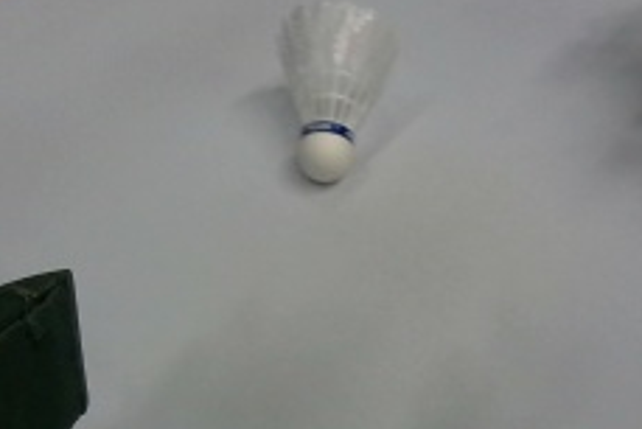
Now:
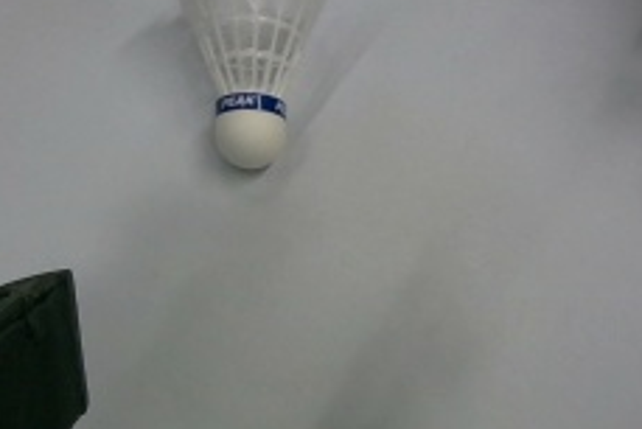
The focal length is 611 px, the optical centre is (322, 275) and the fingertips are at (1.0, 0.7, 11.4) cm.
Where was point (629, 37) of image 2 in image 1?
[631, 115]
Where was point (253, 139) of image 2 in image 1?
[327, 155]
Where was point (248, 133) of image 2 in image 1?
[323, 149]
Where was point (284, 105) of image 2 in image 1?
[354, 136]
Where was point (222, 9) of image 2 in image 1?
[314, 65]
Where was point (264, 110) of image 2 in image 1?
[339, 134]
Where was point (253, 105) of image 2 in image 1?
[330, 129]
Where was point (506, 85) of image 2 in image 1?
[529, 143]
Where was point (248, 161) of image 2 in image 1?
[321, 173]
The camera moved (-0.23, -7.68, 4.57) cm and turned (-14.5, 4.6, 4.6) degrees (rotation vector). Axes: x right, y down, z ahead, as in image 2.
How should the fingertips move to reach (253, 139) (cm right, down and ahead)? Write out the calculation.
Match in image 1: (327, 155)
Lens distortion: small
With the camera's turn undone = (327, 155) rotated by (14.5, -4.6, -4.6) degrees = (259, -16)
Shift in y = -16 - 139 = -155 px
Pixels from centre = -16 - 275 = -291 px
Depth = (focal length · move down - pixels from centre · move ahead) / shift = (611 · (-7.68) - (-291) · 4.57) / (-155) = (-4692.48 - (-1329.87)) / (-155) = -3362.61 / (-155) = 21.7 cm
Right of the camera = (x - centre x) · depth / focal length = (253 - 322) · 21.7 / 611 = -2.5 cm
Down from the camera = (y - centre y) · depth / focal length = (139 - 275) · 21.7 / 611 = -4.8 cm
From the fingertips = (right, down, depth) - fingertips = (-2.5, -4.8, 21.7) - (1.0, 0.7, 11.4) = (-3.5, -5.5, 10.3) cm
Between the fingers? no
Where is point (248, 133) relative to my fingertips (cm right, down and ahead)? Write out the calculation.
Match in image 1: (323, 149)
Lens distortion: small
With the camera's turn undone = (323, 149) rotated by (14.5, -4.6, -4.6) degrees = (254, -23)
Shift in y = -23 - 133 = -156 px
Pixels from centre = -23 - 275 = -298 px
Depth = (focal length · move down - pixels from centre · move ahead) / shift = (611 · (-7.68) - (-298) · 4.57) / (-156) = (-4692.48 - (-1361.86)) / (-156) = -3330.62 / (-156) = 21.4 cm
Right of the camera = (x - centre x) · depth / focal length = (248 - 322) · 21.4 / 611 = -2.6 cm
Down from the camera = (y - centre y) · depth / focal length = (133 - 275) · 21.4 / 611 = -5.0 cm
From the fingertips = (right, down, depth) - fingertips = (-2.6, -5.0, 21.4) - (1.0, 0.7, 11.4) = (-3.6, -5.7, 10.0) cm
Between the fingers? no
